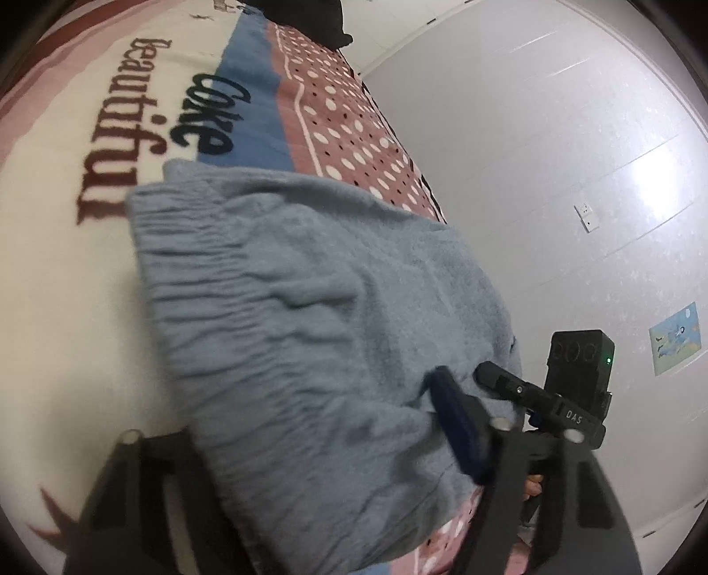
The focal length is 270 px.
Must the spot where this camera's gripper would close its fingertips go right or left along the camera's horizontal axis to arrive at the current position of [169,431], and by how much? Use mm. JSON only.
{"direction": "left", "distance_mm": 70}

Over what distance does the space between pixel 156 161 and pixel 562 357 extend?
38.8 cm

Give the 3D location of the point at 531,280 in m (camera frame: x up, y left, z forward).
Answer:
(0.100, -0.999, 1.276)

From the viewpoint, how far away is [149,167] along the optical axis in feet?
0.354

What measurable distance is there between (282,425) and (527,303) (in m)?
1.578

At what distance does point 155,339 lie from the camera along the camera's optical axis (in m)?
0.088

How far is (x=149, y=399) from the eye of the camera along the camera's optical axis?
77 millimetres

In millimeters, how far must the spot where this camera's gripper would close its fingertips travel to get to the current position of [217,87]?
267

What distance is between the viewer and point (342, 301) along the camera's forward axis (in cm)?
12.1

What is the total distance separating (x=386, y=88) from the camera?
1.885 meters

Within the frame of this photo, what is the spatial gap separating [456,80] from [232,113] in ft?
7.111

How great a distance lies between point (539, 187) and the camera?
1.196 m

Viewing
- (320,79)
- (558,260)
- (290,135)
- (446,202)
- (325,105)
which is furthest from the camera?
(446,202)

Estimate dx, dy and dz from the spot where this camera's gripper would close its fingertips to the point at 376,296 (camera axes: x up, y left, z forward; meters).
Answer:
(0.036, -0.012, 0.003)

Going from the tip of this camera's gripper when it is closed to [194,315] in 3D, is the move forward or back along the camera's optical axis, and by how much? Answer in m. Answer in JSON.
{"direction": "back", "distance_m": 0.061}

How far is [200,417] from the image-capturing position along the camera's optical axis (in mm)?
60

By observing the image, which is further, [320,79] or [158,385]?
[320,79]

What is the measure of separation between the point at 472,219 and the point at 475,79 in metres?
1.149

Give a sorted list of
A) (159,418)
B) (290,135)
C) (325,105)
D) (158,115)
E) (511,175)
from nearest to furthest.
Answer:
(159,418), (158,115), (290,135), (325,105), (511,175)

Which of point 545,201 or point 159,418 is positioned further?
point 545,201

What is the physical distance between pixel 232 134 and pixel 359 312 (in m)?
0.165

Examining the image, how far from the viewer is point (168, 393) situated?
84mm

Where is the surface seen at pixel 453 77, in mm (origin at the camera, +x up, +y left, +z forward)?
(1698, -778, 1462)

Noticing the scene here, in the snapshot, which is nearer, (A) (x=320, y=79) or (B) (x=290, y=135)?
(B) (x=290, y=135)

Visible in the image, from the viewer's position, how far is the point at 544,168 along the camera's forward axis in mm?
1156

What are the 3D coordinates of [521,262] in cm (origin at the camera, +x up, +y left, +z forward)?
(20.3, -95.6, 131.0)

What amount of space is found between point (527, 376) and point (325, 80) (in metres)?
1.627
